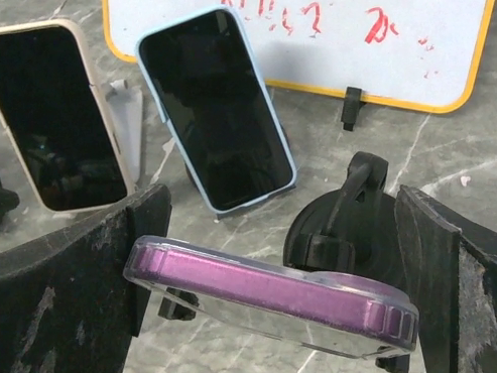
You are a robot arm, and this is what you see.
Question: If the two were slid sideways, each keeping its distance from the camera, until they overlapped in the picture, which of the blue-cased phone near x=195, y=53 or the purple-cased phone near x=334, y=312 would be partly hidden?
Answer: The blue-cased phone.

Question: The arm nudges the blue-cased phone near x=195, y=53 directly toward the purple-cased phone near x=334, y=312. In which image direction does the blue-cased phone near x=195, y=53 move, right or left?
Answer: Right.

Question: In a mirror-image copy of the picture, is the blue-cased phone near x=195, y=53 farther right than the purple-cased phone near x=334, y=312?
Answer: Yes.

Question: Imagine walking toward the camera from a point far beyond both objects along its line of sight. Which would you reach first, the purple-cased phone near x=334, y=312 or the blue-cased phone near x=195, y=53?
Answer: The blue-cased phone.

